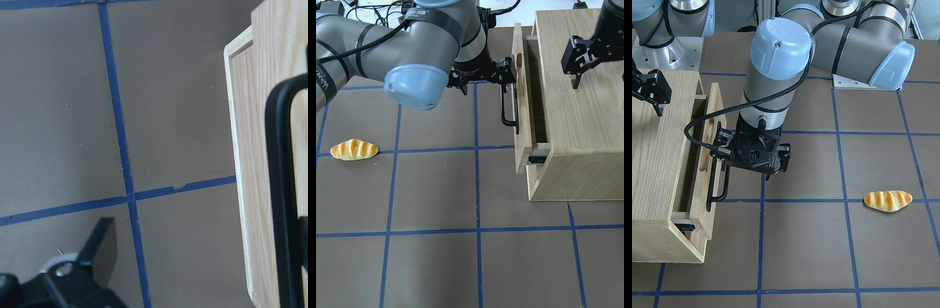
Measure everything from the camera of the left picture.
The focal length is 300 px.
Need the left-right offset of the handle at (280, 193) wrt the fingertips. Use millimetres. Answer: Approximately 35 mm right.
